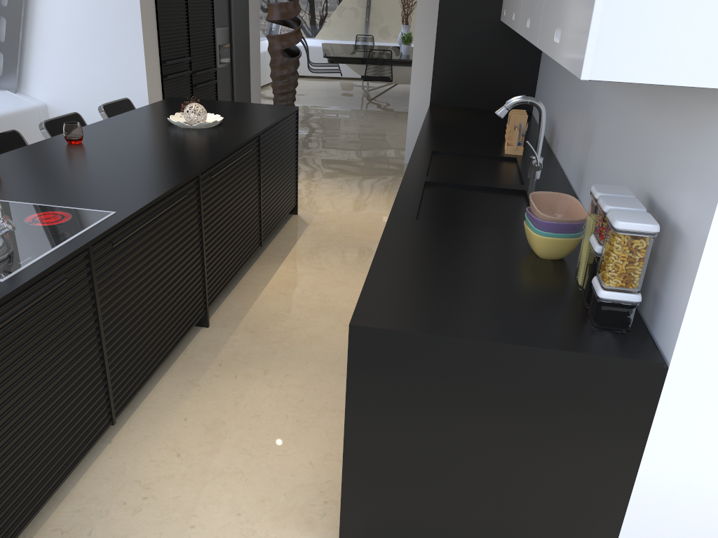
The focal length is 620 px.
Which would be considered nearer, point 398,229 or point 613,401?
point 613,401

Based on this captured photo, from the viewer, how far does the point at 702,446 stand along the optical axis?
5.50ft

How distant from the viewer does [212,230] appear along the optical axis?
10.6ft

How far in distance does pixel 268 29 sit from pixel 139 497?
1187cm

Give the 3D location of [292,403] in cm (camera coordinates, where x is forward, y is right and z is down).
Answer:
(273, -29, 59)

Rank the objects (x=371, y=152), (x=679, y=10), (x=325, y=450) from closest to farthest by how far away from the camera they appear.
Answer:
(x=679, y=10) < (x=325, y=450) < (x=371, y=152)

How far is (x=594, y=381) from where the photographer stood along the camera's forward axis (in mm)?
1610

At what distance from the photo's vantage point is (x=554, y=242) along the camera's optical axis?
81.5 inches

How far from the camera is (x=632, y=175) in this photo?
2.05 m

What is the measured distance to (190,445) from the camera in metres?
2.46

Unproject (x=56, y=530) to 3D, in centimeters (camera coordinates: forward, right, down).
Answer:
(205, -100, 86)

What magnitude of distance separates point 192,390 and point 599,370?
1.84 metres

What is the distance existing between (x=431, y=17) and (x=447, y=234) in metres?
4.44

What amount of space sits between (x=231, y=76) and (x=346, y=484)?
6018mm

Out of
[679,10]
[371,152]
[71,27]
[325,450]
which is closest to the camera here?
[679,10]

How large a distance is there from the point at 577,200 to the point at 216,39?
17.6ft

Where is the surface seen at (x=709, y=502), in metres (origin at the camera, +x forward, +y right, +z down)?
(1.76, 0.99, 0.66)

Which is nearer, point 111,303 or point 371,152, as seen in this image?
point 111,303

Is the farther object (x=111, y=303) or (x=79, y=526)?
(x=111, y=303)

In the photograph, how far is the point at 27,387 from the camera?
186 cm

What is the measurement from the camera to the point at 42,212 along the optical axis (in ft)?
7.63

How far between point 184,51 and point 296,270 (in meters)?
3.02

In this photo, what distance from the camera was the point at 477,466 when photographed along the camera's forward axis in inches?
70.0
